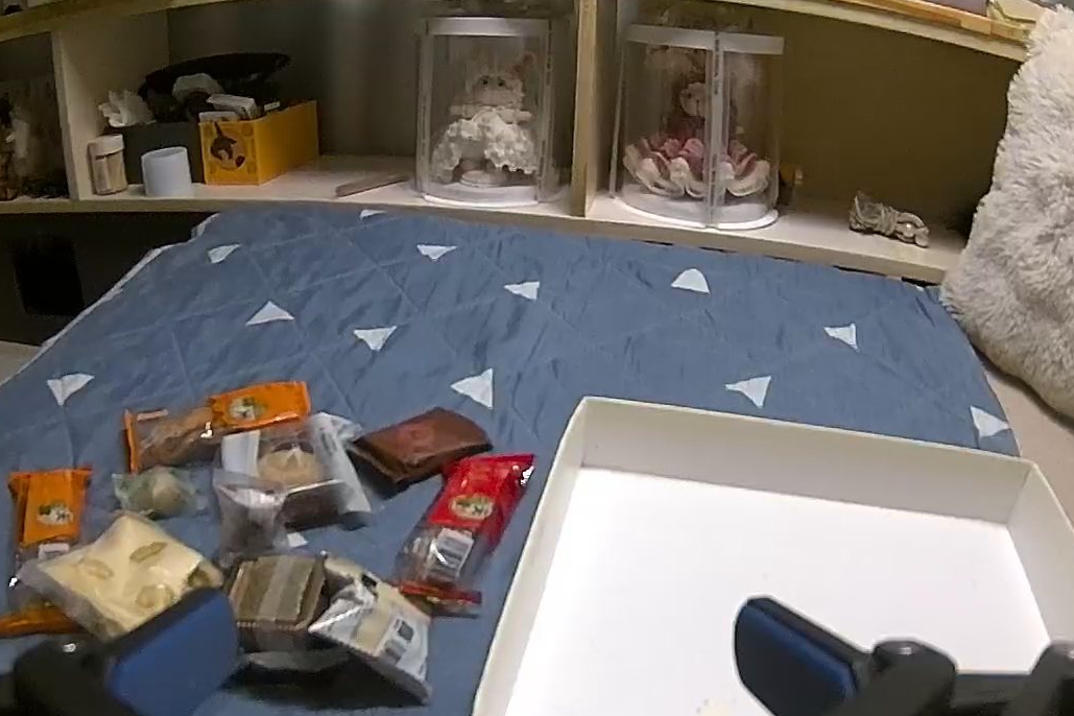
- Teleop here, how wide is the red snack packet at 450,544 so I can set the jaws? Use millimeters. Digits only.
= 42
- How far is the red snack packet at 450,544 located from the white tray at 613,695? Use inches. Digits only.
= 4.7
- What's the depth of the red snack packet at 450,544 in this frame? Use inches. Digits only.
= 16.1
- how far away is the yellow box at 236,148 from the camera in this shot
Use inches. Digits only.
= 36.8
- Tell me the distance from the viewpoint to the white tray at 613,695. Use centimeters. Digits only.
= 35.3
